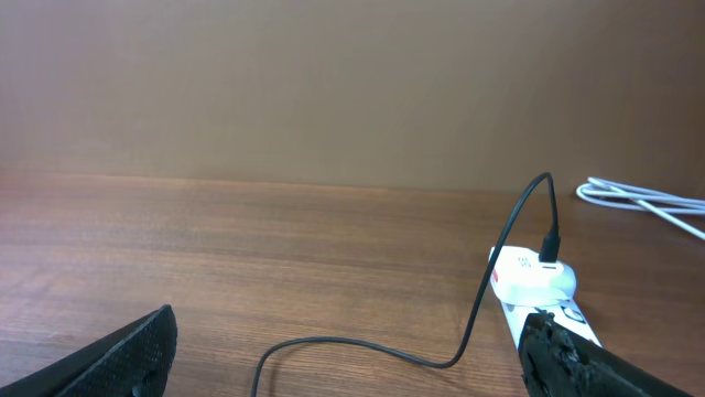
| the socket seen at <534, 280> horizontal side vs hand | right |
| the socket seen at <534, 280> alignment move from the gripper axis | right 17 centimetres and down 13 centimetres |
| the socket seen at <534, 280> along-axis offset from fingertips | 19 centimetres |
